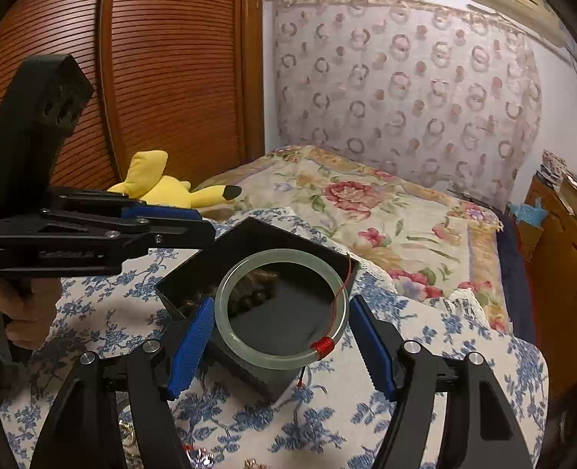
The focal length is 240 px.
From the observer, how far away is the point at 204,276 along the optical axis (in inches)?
8.82

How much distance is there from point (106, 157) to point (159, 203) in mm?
378

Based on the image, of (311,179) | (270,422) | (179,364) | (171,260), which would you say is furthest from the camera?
(311,179)

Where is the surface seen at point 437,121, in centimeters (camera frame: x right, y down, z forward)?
(113.6, -86.2, 138.7)

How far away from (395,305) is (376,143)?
1.85 m

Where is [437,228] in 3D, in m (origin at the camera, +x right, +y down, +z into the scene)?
(0.606, -0.029, 0.832)

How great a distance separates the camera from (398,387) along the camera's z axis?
57mm

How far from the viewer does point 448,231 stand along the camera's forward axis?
2.642 ft

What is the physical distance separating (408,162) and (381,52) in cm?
92.9

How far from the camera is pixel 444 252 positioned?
2.327 ft

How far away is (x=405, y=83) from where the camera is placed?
53.73 inches

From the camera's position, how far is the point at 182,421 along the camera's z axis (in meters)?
0.13

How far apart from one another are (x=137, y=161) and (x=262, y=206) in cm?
48.8

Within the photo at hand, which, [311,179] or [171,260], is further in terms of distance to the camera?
[311,179]

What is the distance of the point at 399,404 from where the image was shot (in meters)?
0.05

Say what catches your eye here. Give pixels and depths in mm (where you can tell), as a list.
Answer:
- red thread winding (324, 345)
- pale green jade bangle (283, 310)
- black open box (259, 242): 256 mm
- yellow plush toy (164, 187): 610 mm

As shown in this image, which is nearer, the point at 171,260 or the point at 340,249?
the point at 171,260

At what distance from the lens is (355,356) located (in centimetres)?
18.4
